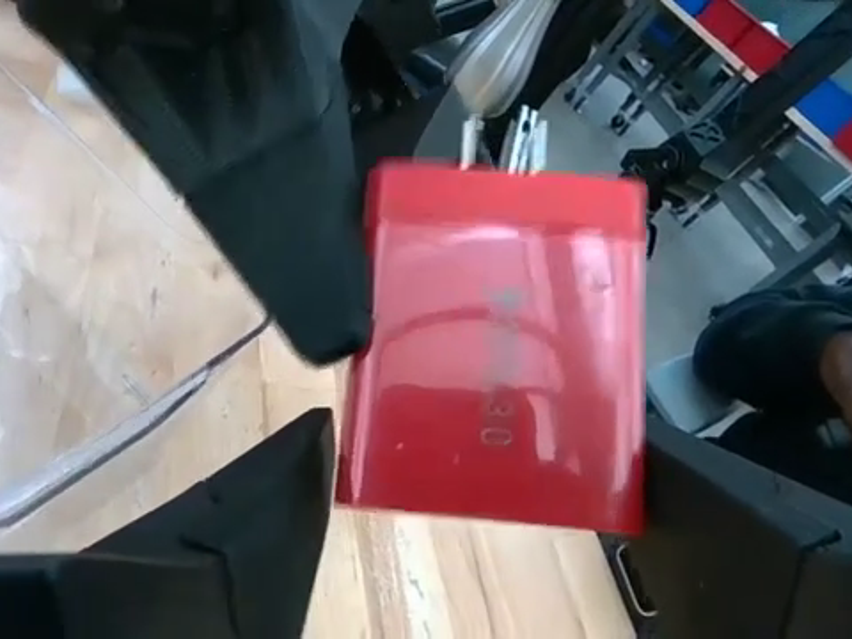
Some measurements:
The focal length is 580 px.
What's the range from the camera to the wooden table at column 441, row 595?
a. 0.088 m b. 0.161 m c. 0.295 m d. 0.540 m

c.

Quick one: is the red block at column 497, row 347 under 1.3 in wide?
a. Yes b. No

b.

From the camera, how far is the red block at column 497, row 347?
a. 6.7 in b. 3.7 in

b.

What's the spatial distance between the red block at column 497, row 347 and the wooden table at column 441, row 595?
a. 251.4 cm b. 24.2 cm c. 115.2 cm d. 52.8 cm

b.

